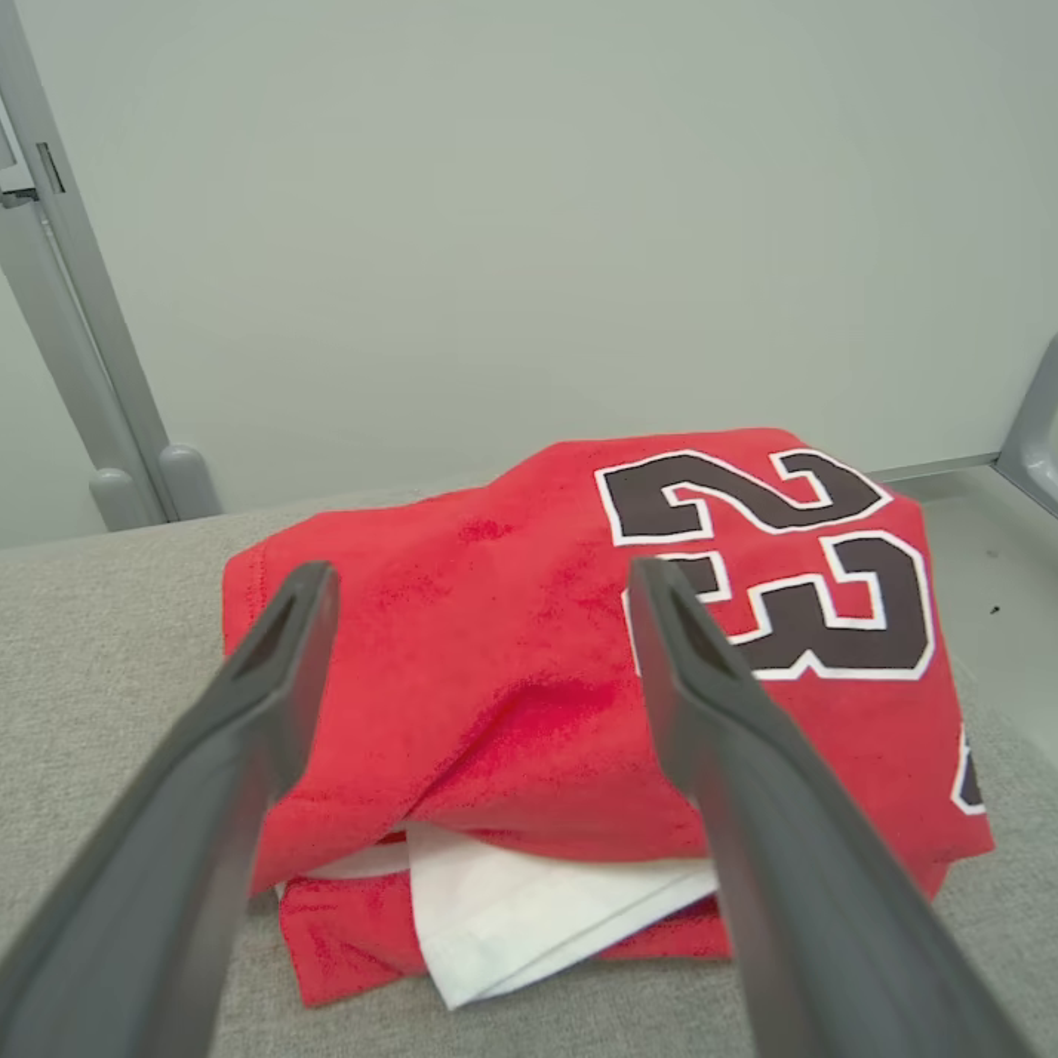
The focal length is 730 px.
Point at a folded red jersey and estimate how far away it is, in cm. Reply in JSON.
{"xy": [517, 704], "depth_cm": 18.6}
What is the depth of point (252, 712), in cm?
7.5
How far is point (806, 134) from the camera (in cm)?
56.0
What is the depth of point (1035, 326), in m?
0.686
